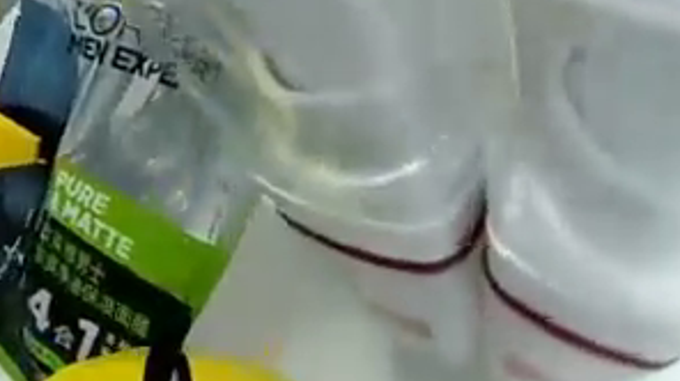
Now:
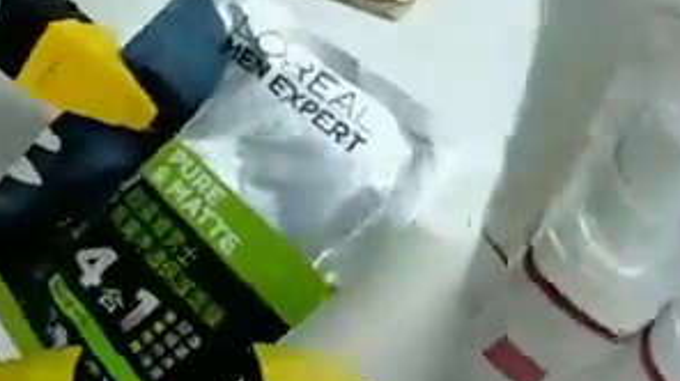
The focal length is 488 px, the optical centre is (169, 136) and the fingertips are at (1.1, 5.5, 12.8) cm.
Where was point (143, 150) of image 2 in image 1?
[42, 183]
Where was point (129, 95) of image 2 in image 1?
[5, 134]
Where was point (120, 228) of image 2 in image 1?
[44, 267]
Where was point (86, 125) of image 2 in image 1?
out of view
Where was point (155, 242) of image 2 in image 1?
[70, 270]
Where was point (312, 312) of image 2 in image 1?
[215, 287]
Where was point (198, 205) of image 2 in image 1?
[89, 219]
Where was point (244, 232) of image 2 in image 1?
[133, 231]
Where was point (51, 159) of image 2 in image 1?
out of view
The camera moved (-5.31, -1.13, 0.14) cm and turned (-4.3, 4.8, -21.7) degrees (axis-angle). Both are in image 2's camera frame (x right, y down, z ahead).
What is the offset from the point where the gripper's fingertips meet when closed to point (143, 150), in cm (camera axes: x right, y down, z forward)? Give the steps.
Match in image 1: (42, 183)
Lens distortion: small
With the camera's turn undone = (42, 183) rotated by (4.3, -4.8, 21.7) degrees = (-3, 89)
Disparity in x = -3 - 143 = -146 px
Pixels from centre = -3 - 169 = -172 px
Depth = (focal length × move right - pixels from centre × move ahead) / disparity = (488 × (-5.31) - (-172) × 0.14) / (-146) = (-2591.28 - (-24.08)) / (-146) = -2567.2 / (-146) = 17.6 cm
Right of the camera = (x - centre x) × depth / focal length = (143 - 169) × 17.6 / 488 = -0.9 cm
Down from the camera = (y - centre y) × depth / focal length = (150 - 136) × 17.6 / 488 = 0.5 cm
Offset = (right, down, depth) - fingertips = (-0.9, 0.5, 17.6) - (1.1, 5.5, 12.8) = (-2.0, -5.0, 4.8) cm
Is that point where the fingertips would close? no
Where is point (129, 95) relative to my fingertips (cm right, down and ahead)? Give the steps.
Match in image 1: (5, 134)
Lens distortion: small
With the camera's turn undone = (5, 134) rotated by (4.3, -4.8, 21.7) degrees = (-22, 27)
Disparity in x = -22 - 129 = -151 px
Pixels from centre = -22 - 169 = -191 px
Depth = (focal length × move right - pixels from centre × move ahead) / disparity = (488 × (-5.31) - (-191) × 0.14) / (-151) = (-2591.28 - (-26.74)) / (-151) = -2564.54 / (-151) = 17.0 cm
Right of the camera = (x - centre x) × depth / focal length = (129 - 169) × 17.0 / 488 = -1.4 cm
Down from the camera = (y - centre y) × depth / focal length = (95 - 136) × 17.0 / 488 = -1.4 cm
Offset = (right, down, depth) - fingertips = (-1.4, -1.4, 17.0) - (1.1, 5.5, 12.8) = (-2.5, -6.9, 4.2) cm
Is that point where the fingertips would close? no
